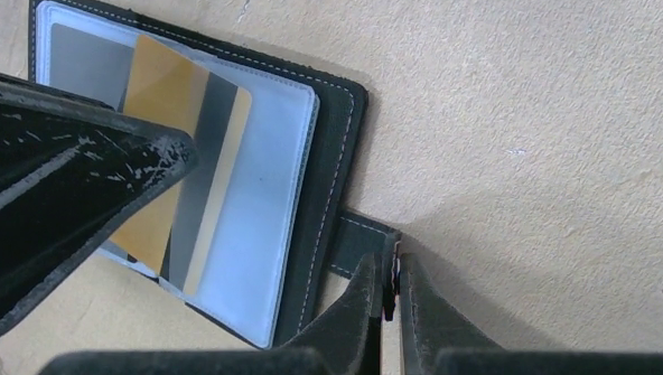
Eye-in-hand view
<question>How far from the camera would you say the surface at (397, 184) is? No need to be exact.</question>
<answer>Roughly 0.15 m.</answer>
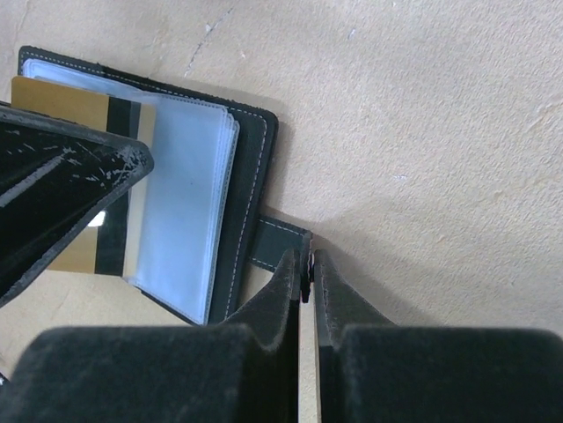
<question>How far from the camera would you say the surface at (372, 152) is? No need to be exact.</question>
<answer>Roughly 0.14 m.</answer>
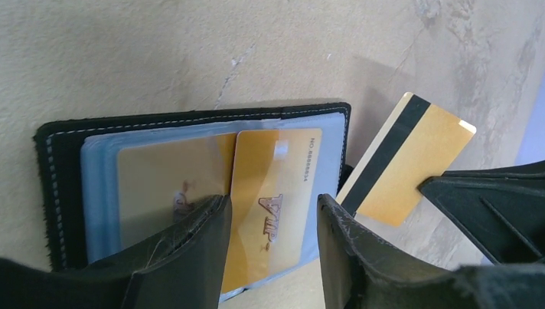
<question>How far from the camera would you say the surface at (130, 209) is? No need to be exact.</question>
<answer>Roughly 0.13 m.</answer>
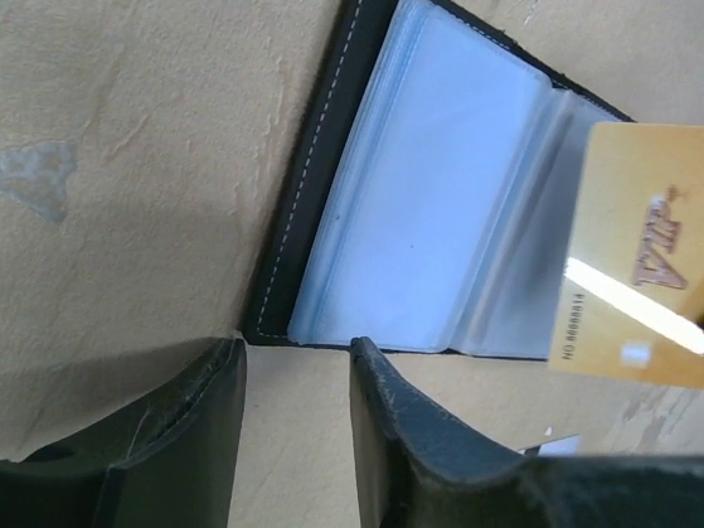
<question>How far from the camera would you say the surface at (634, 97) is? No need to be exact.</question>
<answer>Roughly 0.22 m.</answer>
